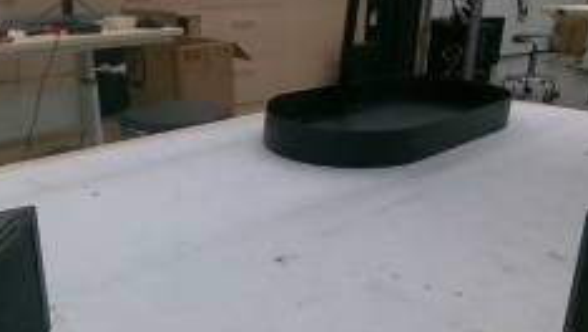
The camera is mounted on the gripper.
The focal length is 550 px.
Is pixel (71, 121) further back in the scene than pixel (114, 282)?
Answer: Yes.
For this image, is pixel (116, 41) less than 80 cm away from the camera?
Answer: No.
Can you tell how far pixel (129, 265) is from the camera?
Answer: 27.5 cm.
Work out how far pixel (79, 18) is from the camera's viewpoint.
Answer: 183.7 cm.
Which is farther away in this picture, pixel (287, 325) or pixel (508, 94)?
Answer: Pixel (508, 94).
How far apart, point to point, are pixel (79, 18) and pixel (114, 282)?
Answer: 179.5 cm.
